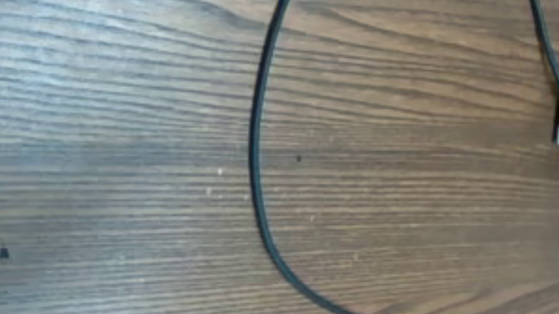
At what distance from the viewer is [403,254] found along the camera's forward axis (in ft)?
1.18

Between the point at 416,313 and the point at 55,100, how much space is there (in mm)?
241

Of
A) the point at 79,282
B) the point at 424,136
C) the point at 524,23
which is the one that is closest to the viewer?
the point at 79,282

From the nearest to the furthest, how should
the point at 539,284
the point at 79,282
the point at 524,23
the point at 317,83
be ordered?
the point at 79,282 → the point at 317,83 → the point at 524,23 → the point at 539,284

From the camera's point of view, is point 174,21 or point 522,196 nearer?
point 174,21

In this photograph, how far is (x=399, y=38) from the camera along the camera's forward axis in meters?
0.34

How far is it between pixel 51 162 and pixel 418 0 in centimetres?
21.2

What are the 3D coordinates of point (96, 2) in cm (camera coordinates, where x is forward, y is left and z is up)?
(25.7, 7.7, 6.5)

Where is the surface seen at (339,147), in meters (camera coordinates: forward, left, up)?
(0.327, -0.032, 0.005)

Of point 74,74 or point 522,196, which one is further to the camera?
point 522,196

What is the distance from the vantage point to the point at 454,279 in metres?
0.38

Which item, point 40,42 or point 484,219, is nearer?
point 40,42

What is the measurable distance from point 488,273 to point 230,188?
195mm

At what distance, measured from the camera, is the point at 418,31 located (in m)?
0.34

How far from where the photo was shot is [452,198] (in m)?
0.37

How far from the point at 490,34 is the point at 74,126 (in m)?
0.25

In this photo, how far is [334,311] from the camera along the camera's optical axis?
33.9 centimetres

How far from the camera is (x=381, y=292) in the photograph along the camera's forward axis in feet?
1.16

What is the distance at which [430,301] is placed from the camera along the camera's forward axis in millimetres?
373

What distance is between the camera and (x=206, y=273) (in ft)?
0.98

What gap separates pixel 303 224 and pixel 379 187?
0.05 m

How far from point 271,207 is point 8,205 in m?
0.12

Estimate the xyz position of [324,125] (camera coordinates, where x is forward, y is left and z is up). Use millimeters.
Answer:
(320, -24, 17)
